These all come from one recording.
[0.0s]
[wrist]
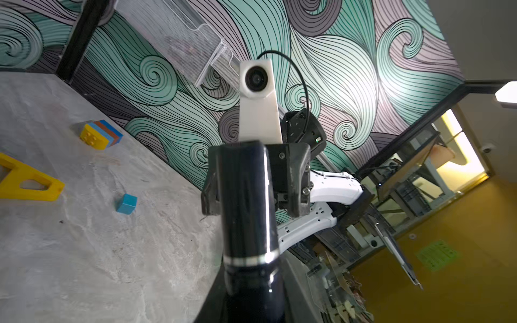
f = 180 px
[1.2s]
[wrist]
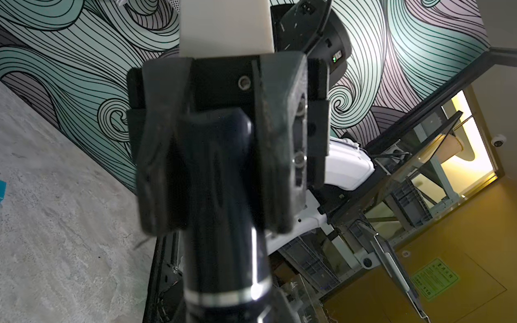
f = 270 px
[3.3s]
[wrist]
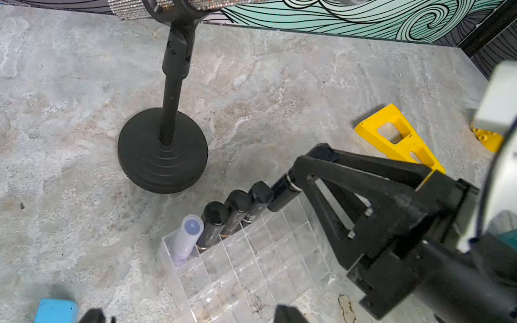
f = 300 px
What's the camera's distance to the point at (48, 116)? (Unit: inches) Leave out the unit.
12.5
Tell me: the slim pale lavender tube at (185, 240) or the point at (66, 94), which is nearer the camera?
slim pale lavender tube at (185, 240)
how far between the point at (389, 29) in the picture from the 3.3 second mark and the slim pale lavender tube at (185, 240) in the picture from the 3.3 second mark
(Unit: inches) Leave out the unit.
26.6
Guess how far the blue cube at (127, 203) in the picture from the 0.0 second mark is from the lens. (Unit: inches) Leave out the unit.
16.6
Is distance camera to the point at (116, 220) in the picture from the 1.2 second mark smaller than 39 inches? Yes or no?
Yes.
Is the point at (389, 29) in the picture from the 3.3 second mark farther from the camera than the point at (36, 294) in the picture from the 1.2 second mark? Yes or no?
Yes.
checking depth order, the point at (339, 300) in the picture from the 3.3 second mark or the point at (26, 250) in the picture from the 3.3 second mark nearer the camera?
point at (26, 250) in the picture from the 3.3 second mark
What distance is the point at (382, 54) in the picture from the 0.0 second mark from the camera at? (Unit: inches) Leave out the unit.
24.6
